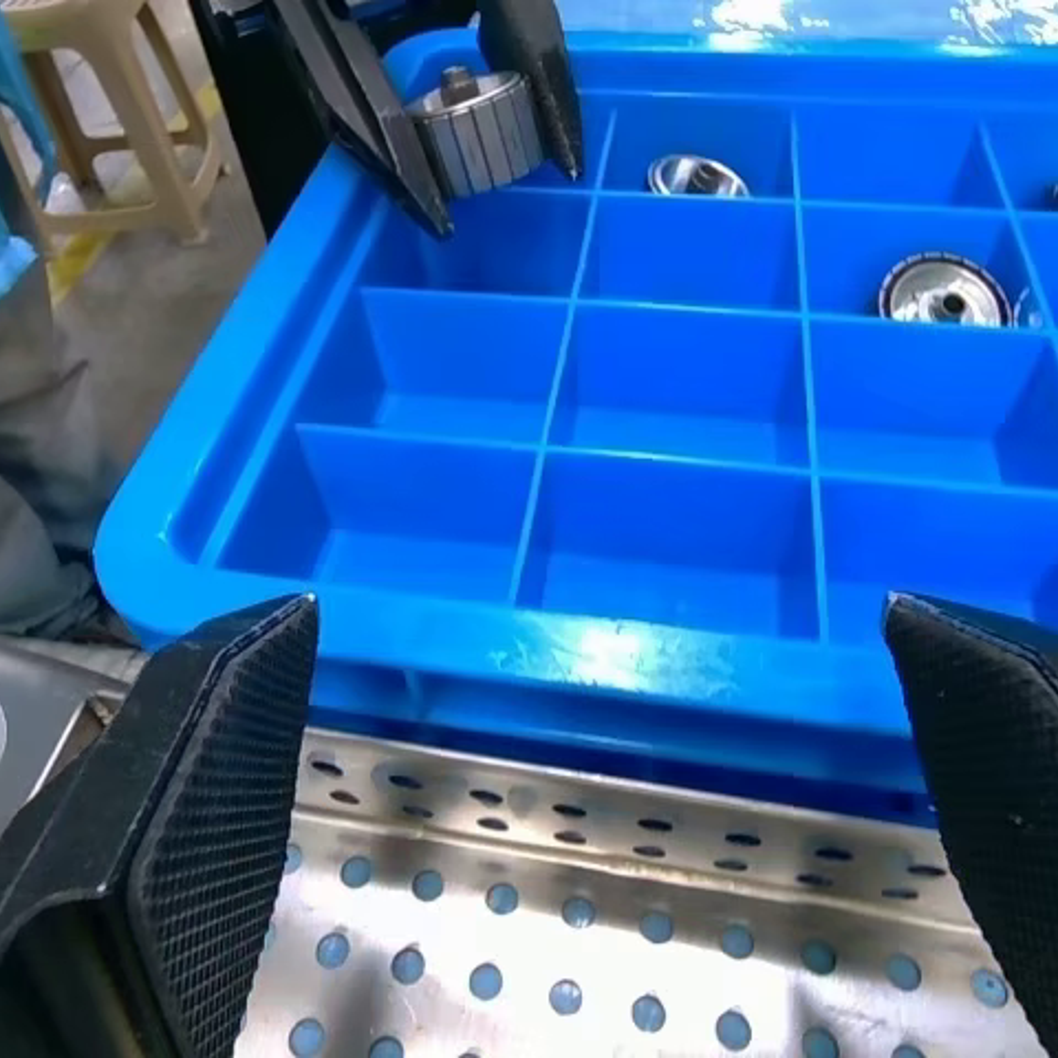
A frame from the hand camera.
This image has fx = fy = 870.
Prompt: Does the metal roller @ [474, 120] surpass 0.06 m in width? Reply YES or NO.
Response: NO

Prompt: how far away is the metal roller @ [474, 120] from the camera in this shot
Response: 0.199 m

